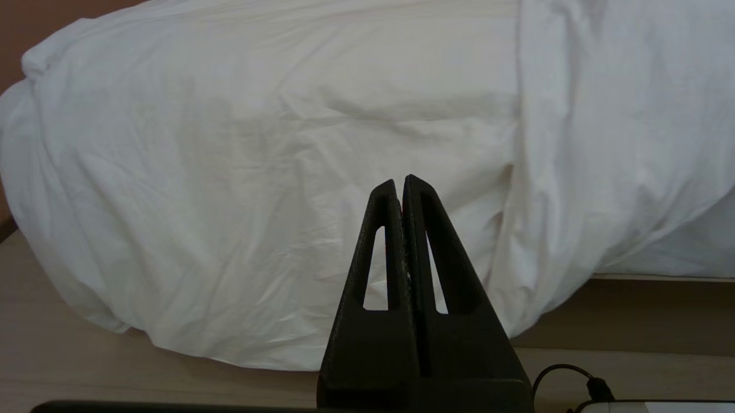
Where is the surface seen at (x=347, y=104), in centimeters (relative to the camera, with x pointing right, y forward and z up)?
(-2.1, 42.9, 11.1)

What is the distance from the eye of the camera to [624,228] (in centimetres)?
36.1

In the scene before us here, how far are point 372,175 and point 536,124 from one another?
175 mm

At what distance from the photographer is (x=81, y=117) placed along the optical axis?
0.485m

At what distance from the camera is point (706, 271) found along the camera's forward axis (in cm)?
49.7

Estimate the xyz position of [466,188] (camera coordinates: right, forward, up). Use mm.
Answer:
(103, 408, 19)

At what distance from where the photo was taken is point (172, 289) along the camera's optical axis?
18.73 inches

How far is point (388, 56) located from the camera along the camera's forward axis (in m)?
0.445

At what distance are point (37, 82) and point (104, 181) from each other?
19.4 centimetres

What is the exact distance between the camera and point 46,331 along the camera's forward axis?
0.906 metres

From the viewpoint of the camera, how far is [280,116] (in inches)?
17.04

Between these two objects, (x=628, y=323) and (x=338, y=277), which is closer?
(x=338, y=277)

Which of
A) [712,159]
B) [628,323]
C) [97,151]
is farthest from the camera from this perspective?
[628,323]

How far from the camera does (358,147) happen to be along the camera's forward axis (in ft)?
1.429

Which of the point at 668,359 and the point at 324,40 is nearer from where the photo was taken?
the point at 324,40

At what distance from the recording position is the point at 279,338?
0.503m

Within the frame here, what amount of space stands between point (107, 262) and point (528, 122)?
1.810ft

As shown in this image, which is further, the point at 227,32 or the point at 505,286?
the point at 227,32

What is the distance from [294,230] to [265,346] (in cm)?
17.3

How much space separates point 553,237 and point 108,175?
506 mm

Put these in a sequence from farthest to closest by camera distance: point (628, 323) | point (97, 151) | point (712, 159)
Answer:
point (628, 323) → point (97, 151) → point (712, 159)

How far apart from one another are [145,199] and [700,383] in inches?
38.12

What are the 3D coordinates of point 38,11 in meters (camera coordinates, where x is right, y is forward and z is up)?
(-1.092, 1.292, 0.646)
